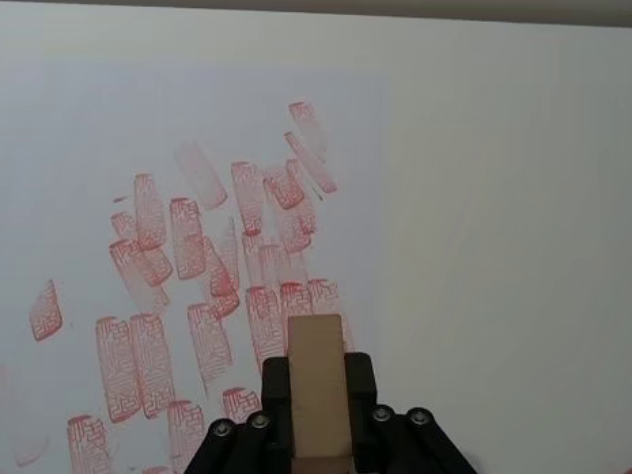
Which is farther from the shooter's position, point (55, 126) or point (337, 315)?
point (55, 126)

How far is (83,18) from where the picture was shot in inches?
10.78

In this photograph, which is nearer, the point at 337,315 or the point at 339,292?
the point at 337,315

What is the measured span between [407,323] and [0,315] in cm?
15.1

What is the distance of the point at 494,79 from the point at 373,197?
0.276ft

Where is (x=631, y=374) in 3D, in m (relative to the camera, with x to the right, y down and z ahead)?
(0.106, 0.046, 0.181)

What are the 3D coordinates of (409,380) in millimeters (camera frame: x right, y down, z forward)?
(32, 49, 183)

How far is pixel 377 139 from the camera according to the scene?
0.229 metres

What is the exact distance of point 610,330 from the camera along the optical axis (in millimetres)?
188

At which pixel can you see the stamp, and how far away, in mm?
[317,389], 163 mm

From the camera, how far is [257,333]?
19.2cm

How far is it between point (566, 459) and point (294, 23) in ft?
0.722

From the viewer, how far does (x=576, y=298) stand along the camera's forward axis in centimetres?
19.4

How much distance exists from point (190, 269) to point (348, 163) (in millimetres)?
78

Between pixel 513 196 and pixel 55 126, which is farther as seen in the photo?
pixel 55 126

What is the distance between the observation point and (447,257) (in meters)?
0.203

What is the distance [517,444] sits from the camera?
172 millimetres

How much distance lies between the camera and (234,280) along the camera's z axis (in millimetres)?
201
